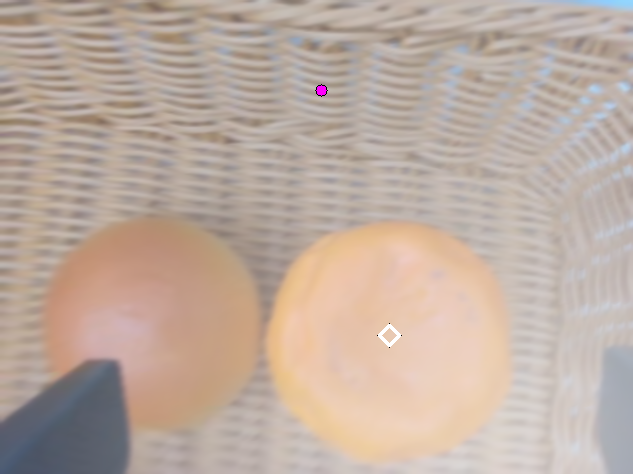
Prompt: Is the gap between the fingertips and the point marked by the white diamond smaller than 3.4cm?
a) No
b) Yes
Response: a)

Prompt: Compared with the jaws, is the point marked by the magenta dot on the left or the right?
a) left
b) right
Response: a)

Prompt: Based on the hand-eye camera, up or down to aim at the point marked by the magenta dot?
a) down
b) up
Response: b)

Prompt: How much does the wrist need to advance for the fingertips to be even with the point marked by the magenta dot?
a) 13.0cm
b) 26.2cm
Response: a)

